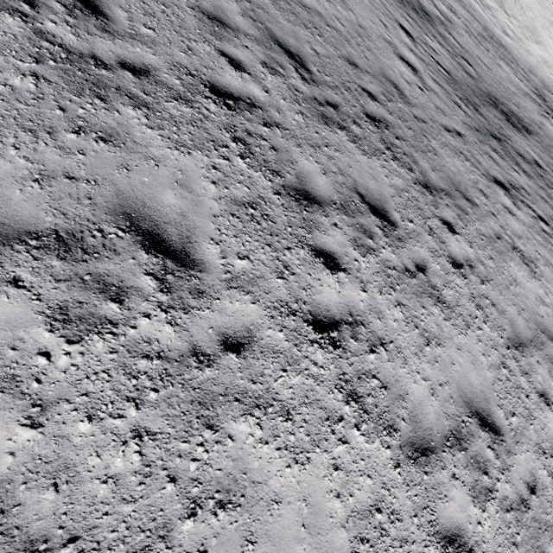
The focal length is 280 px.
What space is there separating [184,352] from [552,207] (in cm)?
1515

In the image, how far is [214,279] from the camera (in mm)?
3314

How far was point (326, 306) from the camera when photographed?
396 cm

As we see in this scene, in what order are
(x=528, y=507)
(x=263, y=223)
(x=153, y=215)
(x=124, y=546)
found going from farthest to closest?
1. (x=528, y=507)
2. (x=263, y=223)
3. (x=153, y=215)
4. (x=124, y=546)

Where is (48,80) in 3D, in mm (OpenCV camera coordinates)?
(-2691, -2313, 3268)

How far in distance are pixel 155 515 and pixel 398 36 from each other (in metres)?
15.5

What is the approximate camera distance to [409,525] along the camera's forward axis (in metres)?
3.38

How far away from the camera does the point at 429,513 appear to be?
3584 millimetres

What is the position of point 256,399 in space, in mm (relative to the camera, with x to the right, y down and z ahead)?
(-223, 1354, 3041)

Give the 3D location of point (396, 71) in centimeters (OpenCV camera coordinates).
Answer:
(399, -684, 921)

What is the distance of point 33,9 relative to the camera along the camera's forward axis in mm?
3549

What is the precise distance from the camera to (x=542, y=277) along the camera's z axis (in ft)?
26.2

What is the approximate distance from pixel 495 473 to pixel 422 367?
2037mm

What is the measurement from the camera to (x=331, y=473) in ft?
10.3

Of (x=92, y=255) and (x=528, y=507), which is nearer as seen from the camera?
(x=92, y=255)

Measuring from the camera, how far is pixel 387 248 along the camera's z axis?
516 cm

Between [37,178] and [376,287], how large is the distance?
4.62 m

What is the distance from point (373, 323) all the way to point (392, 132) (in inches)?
217

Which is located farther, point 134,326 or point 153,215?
point 153,215

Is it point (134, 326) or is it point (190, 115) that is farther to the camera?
point (190, 115)

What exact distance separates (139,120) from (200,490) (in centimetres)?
431

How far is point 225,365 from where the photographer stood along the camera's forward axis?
302 centimetres

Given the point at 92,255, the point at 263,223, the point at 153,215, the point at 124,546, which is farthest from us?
the point at 263,223
